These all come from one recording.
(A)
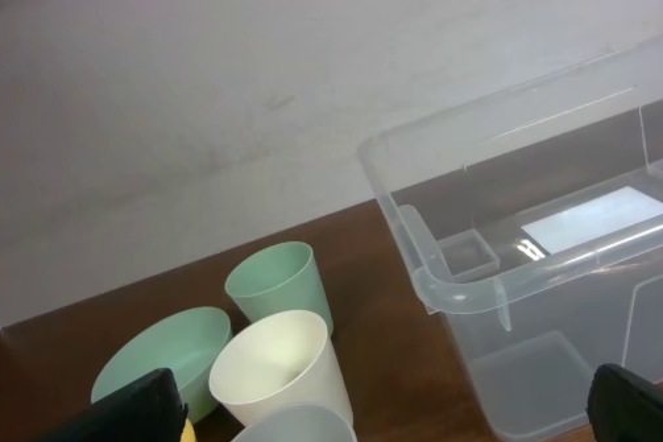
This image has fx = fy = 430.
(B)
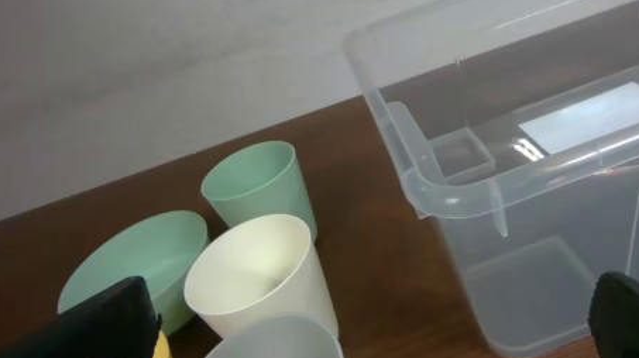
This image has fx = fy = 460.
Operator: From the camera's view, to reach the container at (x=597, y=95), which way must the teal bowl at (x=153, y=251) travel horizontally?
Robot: right
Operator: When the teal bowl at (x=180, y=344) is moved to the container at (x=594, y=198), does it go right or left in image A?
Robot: right
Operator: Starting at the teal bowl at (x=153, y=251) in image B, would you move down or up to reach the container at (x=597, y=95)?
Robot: up
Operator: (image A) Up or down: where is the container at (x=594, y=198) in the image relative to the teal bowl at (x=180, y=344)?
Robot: up
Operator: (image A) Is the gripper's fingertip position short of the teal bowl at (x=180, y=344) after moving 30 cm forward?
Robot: nope
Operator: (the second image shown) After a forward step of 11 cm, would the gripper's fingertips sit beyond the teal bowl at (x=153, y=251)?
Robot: nope
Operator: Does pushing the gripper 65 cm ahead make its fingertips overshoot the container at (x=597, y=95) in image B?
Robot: yep
